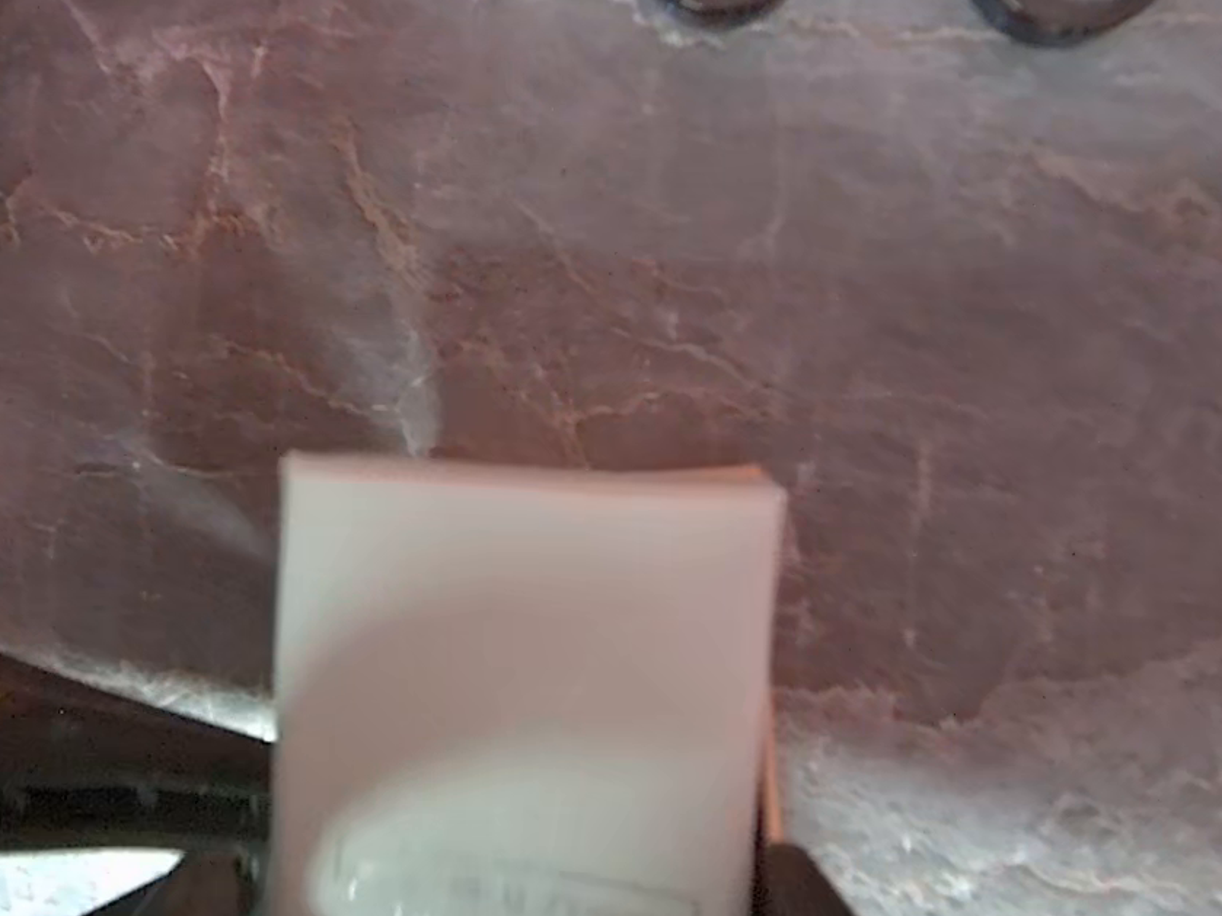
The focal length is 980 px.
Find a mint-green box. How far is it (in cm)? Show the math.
Position in the image: (517, 862)
Endpoints: (271, 848), (754, 869)
Apparent size = √((754 − 271)² + (869 − 848)²) = 483 px
True size ≈ 4.6 cm
Distance = focal length × true size / apparent size = 980 × 4.6 / 483 = 9.3 cm
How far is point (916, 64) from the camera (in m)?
0.129
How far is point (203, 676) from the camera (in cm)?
15.2
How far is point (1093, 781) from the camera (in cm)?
12.8
